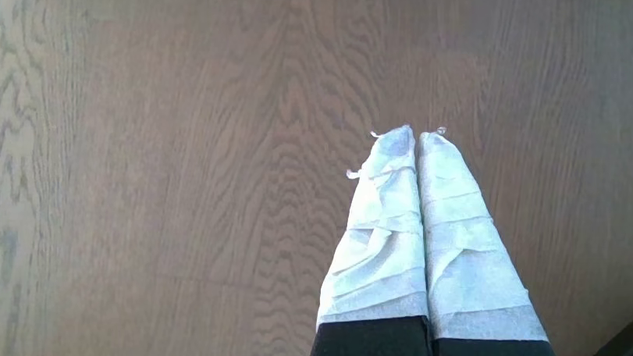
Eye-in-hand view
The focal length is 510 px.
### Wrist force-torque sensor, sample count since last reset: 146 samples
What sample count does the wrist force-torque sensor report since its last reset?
146 samples.

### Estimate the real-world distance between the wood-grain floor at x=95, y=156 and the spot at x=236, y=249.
About 23.2 centimetres apart.

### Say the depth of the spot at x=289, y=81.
I'd estimate 69.1 centimetres.

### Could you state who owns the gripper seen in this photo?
The photo does not show who owns the gripper, so I cannot tell.

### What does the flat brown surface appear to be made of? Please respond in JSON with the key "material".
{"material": "wood or a wood-effect laminate"}

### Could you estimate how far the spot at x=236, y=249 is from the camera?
Approximately 68.7 centimetres.

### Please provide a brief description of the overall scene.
The photo shows a brown surface with a visible wood-grain pattern filling most of the view. Two gripper fingers wrapped in whitish, frayed tape extend from the lower edge, with black parts at their base. No separate object is clearly visible on the surface.

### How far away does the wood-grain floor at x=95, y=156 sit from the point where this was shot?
It's about 71.9 centimetres away.

